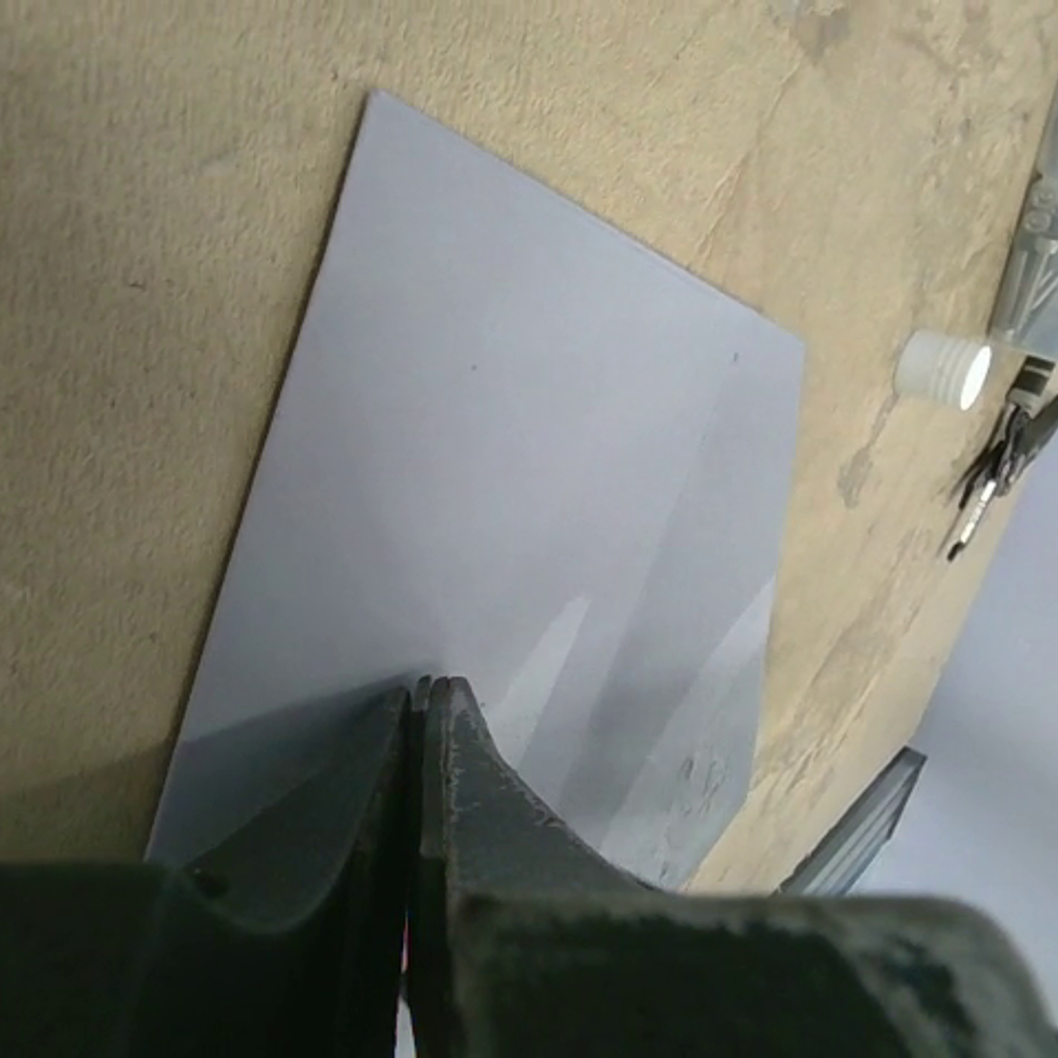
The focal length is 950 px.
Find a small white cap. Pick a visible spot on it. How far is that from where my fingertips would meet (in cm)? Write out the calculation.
Where the fingertips would meet: at (424, 693), depth ~ 14.8 cm
Small white cap: at (944, 364), depth ~ 27.8 cm
Ahead = object depth - fingertip depth = 27.8 - 14.8 = 13.0 cm
Right of the fingertips ~ 14.6 cm
Down from the fingertips ~ -7.5 cm
Straight-line distance = sqrt(ahead**2 + right**2 + down**2) = sqrt(13.0**2 + 14.6**2 + (-7.5)**2) = 20.9 cm
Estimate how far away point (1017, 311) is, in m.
0.342
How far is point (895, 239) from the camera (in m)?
0.241
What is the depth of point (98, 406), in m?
0.092
